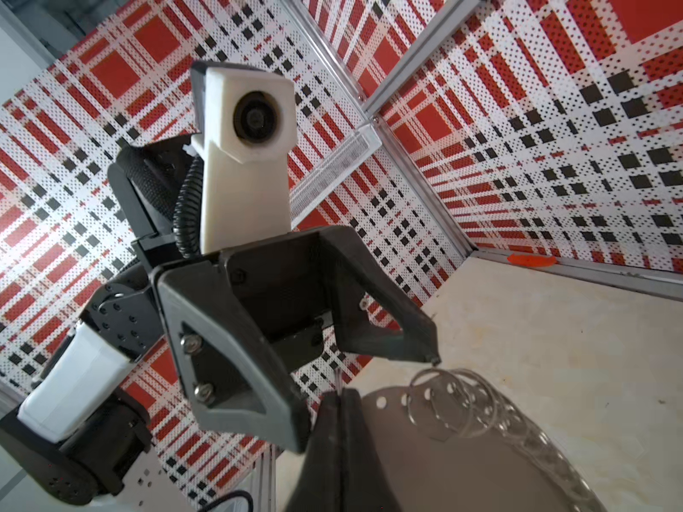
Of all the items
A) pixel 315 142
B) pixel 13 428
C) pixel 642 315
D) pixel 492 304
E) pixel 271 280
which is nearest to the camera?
pixel 271 280

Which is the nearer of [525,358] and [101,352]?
[101,352]

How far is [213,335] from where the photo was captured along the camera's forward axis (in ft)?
0.35

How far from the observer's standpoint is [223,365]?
0.13 metres

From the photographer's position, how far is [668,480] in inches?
11.02

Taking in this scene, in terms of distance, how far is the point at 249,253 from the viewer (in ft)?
0.46

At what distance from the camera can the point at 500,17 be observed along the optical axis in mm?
362

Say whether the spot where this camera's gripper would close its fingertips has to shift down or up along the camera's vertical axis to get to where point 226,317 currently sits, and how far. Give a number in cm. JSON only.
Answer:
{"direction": "up", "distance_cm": 2.7}

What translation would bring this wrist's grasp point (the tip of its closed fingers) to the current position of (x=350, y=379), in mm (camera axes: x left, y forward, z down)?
(-26, 718, 275)

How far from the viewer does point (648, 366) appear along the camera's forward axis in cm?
35.1

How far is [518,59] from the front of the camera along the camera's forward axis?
15.06 inches

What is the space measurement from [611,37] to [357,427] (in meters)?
0.44

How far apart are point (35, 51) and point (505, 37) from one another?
36.35 inches

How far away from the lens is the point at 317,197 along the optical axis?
0.67m

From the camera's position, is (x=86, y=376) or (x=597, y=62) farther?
(x=597, y=62)

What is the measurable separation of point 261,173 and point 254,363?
8.5cm

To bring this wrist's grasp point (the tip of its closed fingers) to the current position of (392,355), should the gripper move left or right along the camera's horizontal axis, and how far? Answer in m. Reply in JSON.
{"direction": "right", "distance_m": 0.025}

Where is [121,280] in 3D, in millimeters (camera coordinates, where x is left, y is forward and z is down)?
(176, 228, 19)

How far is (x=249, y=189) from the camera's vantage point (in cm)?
14.0

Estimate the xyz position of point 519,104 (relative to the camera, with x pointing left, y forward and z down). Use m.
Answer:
(-0.267, 0.430, -0.213)

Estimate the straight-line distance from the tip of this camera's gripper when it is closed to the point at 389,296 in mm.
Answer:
48

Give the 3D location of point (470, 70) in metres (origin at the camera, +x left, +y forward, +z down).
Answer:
(-0.203, 0.450, -0.274)

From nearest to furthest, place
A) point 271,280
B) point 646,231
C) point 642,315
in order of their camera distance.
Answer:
point 271,280 → point 642,315 → point 646,231

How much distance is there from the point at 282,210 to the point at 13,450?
0.39m

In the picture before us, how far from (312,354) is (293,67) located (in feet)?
2.40

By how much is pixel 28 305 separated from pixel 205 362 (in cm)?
81.6

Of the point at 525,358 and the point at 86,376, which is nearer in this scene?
the point at 86,376
